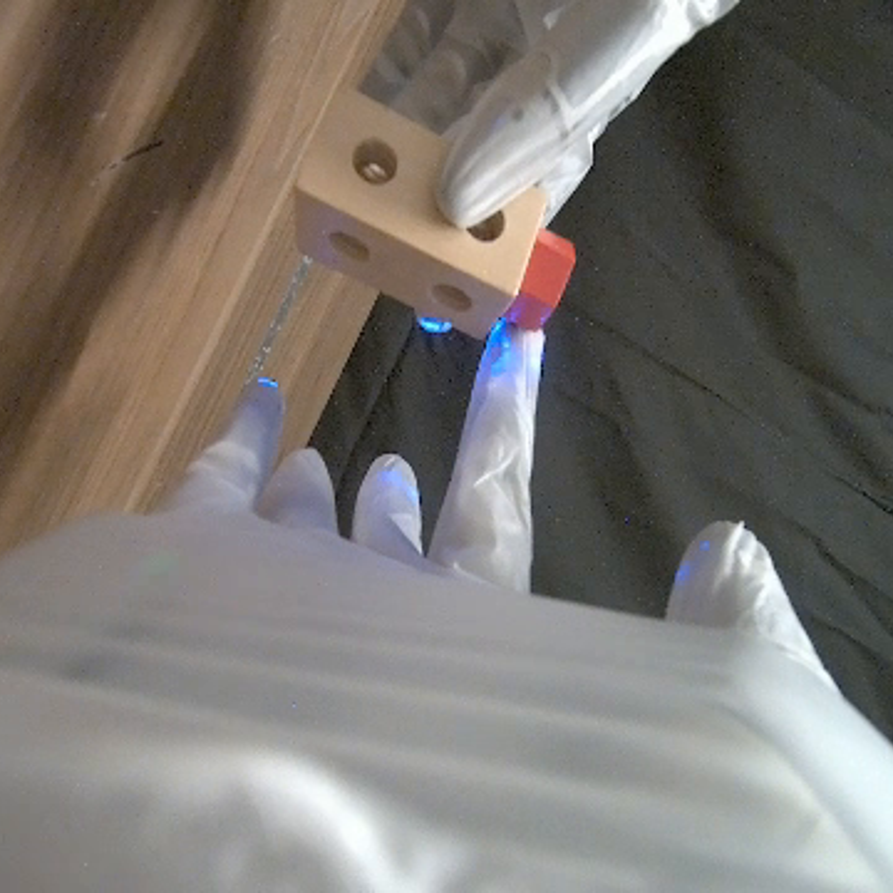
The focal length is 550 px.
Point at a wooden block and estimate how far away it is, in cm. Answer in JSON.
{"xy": [375, 231], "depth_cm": 12.5}
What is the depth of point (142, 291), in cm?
23.4
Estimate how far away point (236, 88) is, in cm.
23.3
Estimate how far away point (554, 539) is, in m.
0.652
